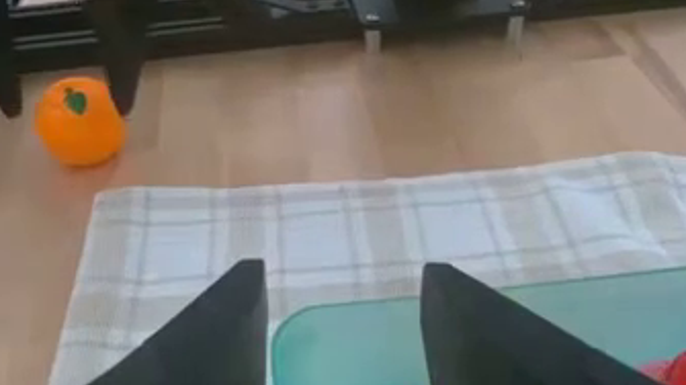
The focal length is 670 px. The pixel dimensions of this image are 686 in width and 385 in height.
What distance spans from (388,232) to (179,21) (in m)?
0.251

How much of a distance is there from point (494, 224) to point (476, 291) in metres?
0.272

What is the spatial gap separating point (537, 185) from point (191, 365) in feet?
1.093

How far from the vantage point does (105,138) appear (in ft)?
1.269

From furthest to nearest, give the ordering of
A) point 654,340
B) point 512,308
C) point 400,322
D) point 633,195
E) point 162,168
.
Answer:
1. point 162,168
2. point 633,195
3. point 654,340
4. point 400,322
5. point 512,308

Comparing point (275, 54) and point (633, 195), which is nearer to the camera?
point (633, 195)

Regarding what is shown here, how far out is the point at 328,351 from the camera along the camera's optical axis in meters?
0.247

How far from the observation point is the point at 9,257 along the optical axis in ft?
1.136

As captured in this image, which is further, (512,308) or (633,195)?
(633,195)

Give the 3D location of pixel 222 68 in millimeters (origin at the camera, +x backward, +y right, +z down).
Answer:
(-480, -89, -91)

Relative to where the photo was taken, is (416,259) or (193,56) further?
(193,56)

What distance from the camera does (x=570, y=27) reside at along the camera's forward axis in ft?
1.679

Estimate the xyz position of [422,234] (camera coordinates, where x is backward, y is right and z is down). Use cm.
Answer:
(-35.1, 4.1, 2.2)

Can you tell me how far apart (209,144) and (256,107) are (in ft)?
0.156

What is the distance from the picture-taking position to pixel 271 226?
0.357m

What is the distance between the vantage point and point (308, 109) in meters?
0.441

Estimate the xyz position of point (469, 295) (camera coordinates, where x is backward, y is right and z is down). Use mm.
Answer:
(-91, 17, 14)

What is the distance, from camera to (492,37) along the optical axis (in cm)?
50.2

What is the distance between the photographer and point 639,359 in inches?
10.81

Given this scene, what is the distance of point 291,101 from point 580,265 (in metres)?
0.212

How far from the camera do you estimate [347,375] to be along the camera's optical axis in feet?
0.855

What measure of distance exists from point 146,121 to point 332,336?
0.251 metres

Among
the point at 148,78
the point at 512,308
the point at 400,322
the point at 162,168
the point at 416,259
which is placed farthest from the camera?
the point at 148,78
